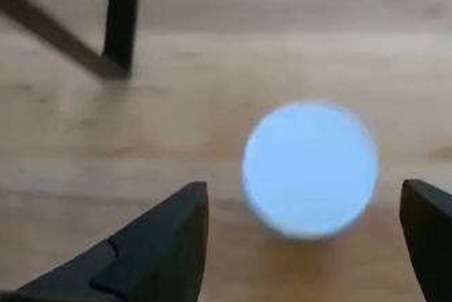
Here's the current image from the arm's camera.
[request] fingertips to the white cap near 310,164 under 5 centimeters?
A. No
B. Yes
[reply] B. Yes
